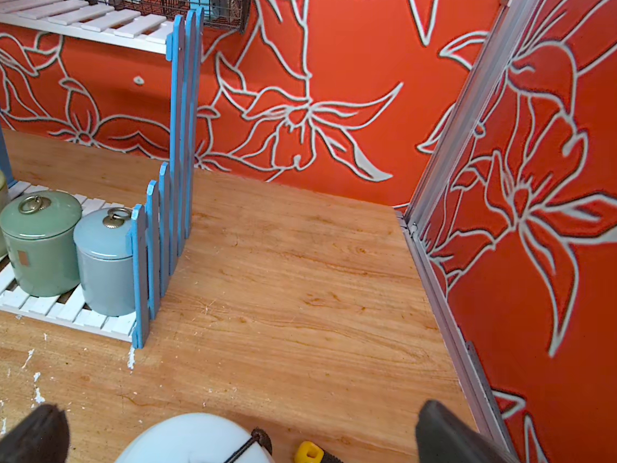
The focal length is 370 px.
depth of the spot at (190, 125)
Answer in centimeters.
43.3 centimeters.
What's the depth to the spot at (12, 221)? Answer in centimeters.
32.3 centimeters.
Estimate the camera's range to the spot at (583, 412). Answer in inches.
16.3 inches.
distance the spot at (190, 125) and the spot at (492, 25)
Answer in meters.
0.496 meters.
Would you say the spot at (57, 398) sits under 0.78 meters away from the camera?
Yes.
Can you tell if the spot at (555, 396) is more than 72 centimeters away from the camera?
No.
